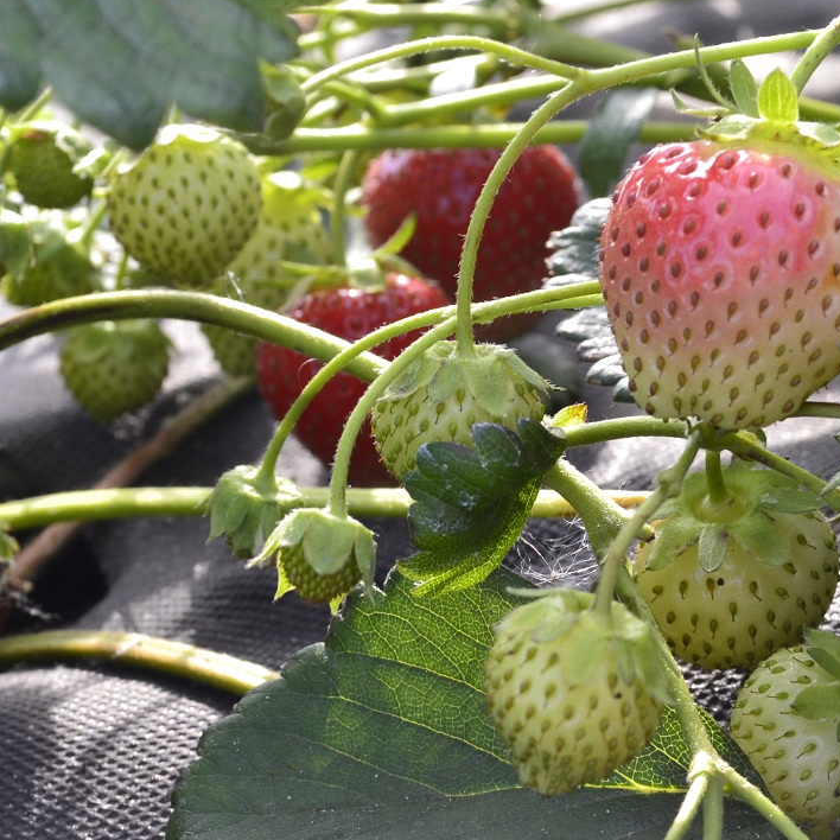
Measured from the camera, the strawberry calyx at x=806, y=137 is 26 cm away.
Looking through the camera, the dark green leaf at x=403, y=807 is about 28 cm away.
